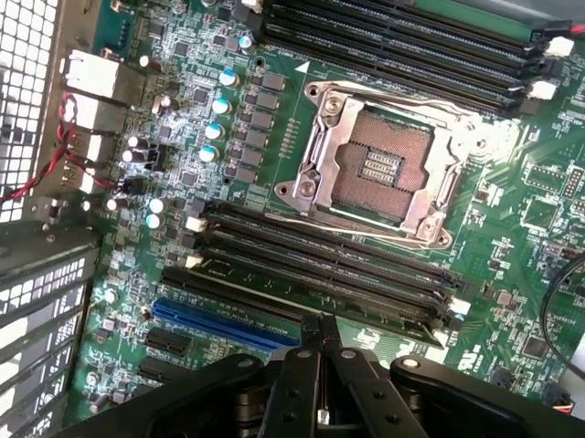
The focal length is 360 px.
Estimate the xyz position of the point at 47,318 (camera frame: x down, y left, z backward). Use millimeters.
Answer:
(51, 129, -187)

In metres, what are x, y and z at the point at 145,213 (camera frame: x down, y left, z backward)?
(-0.006, 0.085, -0.210)

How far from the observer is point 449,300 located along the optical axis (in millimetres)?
192

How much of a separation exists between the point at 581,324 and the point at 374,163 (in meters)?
0.151

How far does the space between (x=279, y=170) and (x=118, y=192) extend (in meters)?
0.087

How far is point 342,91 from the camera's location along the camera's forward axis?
7.46 inches

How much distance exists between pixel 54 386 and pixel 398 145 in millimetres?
245

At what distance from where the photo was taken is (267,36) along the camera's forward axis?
0.184m

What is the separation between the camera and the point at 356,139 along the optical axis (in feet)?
0.632

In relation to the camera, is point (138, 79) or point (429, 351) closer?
point (138, 79)

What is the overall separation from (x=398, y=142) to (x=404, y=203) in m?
0.033

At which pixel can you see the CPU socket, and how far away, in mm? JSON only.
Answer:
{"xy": [380, 165], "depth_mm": 195}

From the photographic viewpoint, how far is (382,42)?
185 mm

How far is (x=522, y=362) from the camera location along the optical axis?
0.209 meters

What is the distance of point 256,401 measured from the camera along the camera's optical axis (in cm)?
9.7

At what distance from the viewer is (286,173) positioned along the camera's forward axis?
200 mm

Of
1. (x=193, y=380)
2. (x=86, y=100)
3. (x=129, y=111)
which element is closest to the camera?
(x=193, y=380)
